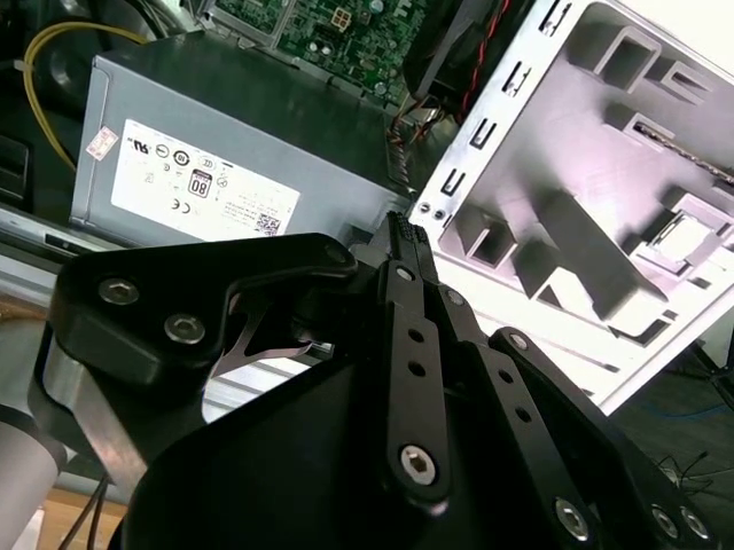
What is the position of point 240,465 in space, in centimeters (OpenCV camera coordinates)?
(-1.7, 2.6, 6.0)

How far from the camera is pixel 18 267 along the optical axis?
0.22 m

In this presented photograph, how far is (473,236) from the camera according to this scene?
0.35 metres

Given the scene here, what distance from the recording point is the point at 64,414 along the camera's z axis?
8.2 centimetres

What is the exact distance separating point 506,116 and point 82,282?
149 mm

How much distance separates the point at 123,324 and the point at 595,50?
0.32 meters

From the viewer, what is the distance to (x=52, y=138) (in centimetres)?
25.3

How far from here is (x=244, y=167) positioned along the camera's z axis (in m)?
0.20

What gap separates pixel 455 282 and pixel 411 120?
17.6cm

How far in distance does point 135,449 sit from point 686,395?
2091mm

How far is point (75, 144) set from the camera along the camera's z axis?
0.32 meters

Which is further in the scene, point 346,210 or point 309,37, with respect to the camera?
point 309,37

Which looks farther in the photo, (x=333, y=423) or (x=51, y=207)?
(x=51, y=207)

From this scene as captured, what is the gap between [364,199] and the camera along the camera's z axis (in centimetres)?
20.4

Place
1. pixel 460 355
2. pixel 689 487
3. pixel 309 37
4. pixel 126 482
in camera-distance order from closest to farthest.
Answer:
1. pixel 126 482
2. pixel 460 355
3. pixel 309 37
4. pixel 689 487

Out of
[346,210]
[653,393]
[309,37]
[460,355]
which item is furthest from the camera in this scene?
[653,393]

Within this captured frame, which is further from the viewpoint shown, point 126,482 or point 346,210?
point 346,210

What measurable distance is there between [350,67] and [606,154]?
0.20 meters

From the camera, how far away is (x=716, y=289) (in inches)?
16.44

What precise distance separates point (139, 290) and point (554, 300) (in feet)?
1.19

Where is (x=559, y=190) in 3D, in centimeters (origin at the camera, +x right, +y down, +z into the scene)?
(15.5, -6.6, 36.2)

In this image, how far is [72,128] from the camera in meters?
0.33

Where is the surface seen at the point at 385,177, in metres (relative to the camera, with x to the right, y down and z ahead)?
(0.009, -0.045, 0.212)
